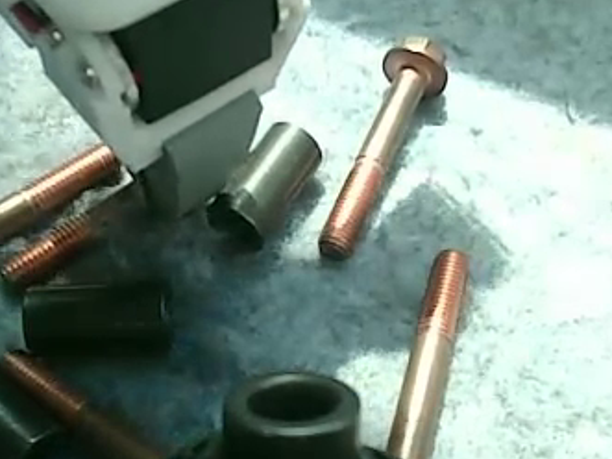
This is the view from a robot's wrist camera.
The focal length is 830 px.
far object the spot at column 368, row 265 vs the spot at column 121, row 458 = spot at column 368, row 265
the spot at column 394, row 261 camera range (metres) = 0.22
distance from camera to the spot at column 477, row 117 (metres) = 0.25
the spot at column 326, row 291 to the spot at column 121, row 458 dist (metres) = 0.07
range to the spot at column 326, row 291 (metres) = 0.22
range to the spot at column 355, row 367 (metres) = 0.21
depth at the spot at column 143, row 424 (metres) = 0.20
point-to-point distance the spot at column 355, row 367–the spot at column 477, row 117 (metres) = 0.09
